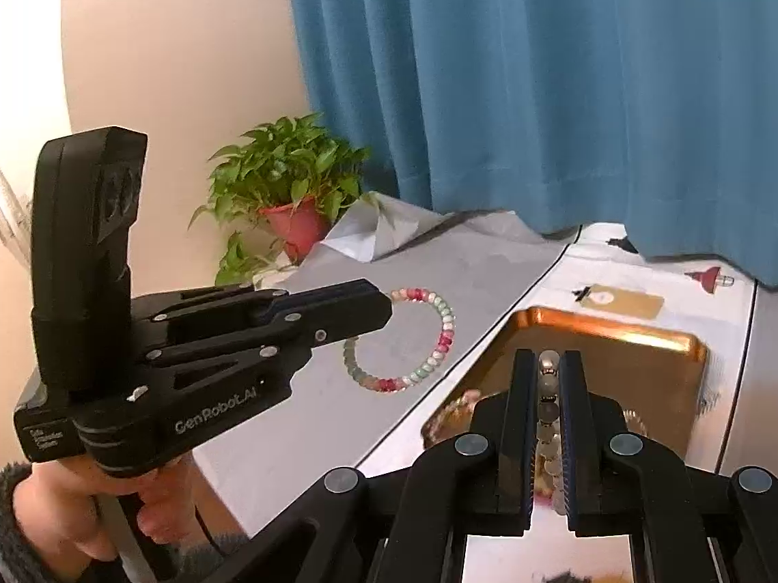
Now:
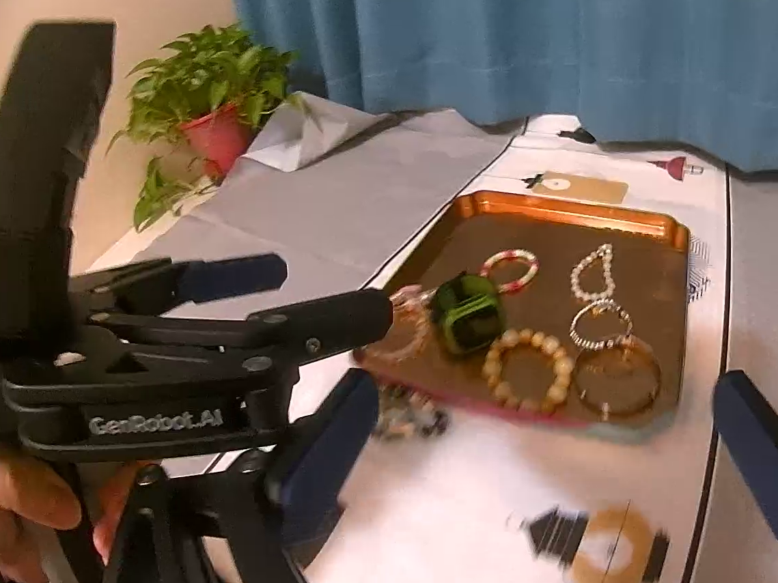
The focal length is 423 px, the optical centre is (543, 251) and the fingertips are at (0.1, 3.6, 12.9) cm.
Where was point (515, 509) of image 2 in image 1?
[538, 569]
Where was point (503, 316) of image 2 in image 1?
[545, 420]
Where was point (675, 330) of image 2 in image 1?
[682, 437]
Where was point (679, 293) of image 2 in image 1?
[691, 408]
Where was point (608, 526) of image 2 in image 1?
out of view
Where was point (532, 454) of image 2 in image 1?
[557, 530]
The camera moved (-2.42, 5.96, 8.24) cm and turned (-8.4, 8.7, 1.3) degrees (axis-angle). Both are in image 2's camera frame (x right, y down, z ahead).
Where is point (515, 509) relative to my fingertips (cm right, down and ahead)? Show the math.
Same point in image 1: (538, 569)
Lens distortion: too large to triangulate
Depth ≈ 21.2 cm
Right of the camera ≈ -1.7 cm
Down from the camera ≈ 15.0 cm
Offset = (right, down, depth) − fingertips = (-1.7, 15.0, 21.2) − (0.1, 3.6, 12.9) = (-1.8, 11.4, 8.3) cm
Between the fingers? no
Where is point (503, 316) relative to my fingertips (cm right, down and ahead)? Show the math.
Same point in image 1: (545, 420)
Lens distortion: too large to triangulate
Depth ≈ 32.0 cm
Right of the camera = (x − centre x) × depth ÷ focal length = (503 − 543) × 32.0 ÷ 423 = -3.0 cm
Down from the camera = (y − centre y) × depth ÷ focal length = (316 − 251) × 32.0 ÷ 423 = 4.9 cm
Offset = (right, down, depth) − fingertips = (-3.0, 4.9, 32.0) − (0.1, 3.6, 12.9) = (-3.1, 1.3, 19.1) cm
Between the fingers? no
